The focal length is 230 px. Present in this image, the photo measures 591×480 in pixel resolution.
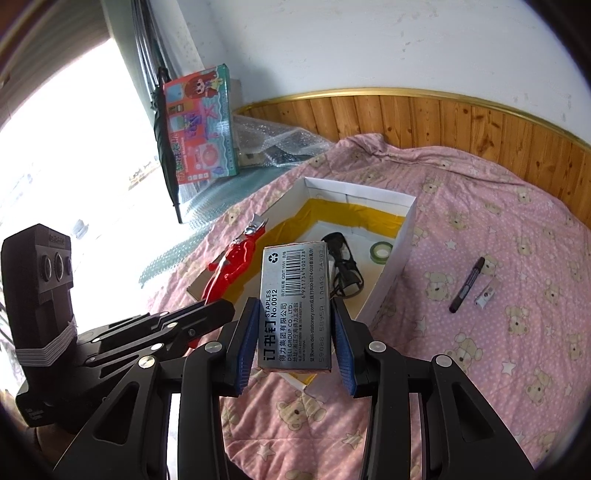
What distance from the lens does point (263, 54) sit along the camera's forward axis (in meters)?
0.66

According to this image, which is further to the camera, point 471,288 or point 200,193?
point 200,193

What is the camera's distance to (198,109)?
747mm

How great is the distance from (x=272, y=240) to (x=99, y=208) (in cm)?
342.8

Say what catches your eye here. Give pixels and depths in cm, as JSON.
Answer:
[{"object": "marker", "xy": [467, 284], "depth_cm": 28.9}, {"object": "tape roll", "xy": [381, 250], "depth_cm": 40.0}, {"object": "staple box", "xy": [296, 307], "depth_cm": 11.1}]

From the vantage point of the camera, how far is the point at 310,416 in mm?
239

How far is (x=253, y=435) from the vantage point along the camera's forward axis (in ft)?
0.76

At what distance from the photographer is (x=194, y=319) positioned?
0.444ft

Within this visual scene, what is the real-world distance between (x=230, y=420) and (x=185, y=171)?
0.91 metres

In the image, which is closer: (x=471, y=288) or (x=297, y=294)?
(x=297, y=294)

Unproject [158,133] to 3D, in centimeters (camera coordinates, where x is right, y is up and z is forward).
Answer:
(-52.9, 43.9, 70.4)

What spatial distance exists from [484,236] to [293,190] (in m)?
0.41

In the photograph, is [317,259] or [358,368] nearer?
[358,368]

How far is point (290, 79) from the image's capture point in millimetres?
690

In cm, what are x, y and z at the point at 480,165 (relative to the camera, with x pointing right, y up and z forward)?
(50.5, 21.3, 43.0)

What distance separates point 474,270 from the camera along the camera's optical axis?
11.86 inches

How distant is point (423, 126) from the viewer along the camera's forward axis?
1.657ft

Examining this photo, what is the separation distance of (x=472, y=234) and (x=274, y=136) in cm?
69.0
